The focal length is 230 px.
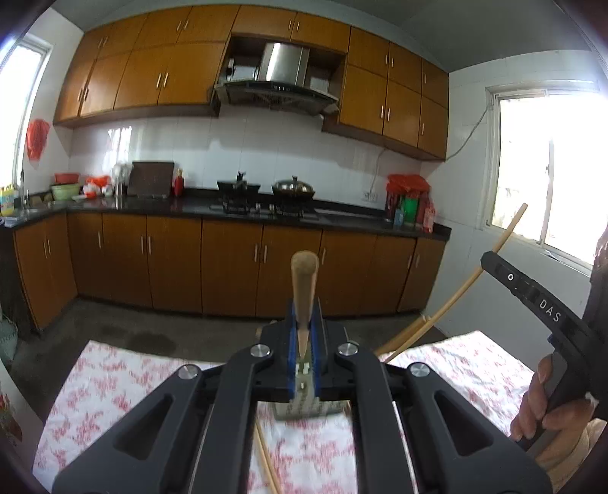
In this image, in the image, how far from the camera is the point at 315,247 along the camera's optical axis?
59.21 inches

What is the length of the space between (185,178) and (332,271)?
1.38 m

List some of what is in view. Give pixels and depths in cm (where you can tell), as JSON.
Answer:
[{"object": "pink-flowered cloth", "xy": [113, 384]}, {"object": "lidded wok", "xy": [293, 186], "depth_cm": 155.1}, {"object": "pale slotted utensil holder", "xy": [300, 409], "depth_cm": 31.7}]

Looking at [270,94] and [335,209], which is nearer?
[270,94]

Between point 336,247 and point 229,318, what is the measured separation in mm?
906

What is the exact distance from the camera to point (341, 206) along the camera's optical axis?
2.04 meters

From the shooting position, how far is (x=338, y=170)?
76.93 inches

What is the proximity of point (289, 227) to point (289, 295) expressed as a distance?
462 millimetres

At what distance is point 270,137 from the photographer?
1749mm

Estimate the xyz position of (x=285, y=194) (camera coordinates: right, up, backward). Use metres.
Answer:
(-0.115, 0.369, -1.581)

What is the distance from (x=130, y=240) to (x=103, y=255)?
0.29 metres

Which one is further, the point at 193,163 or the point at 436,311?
the point at 436,311

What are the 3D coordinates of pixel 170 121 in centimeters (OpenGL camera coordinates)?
(-109.6, 105.5, -150.6)

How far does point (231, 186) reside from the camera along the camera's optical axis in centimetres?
141.9

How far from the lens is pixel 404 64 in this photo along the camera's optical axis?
4.607ft

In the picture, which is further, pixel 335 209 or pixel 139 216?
pixel 335 209

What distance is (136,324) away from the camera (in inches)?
48.26

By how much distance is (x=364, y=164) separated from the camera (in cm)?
198.8
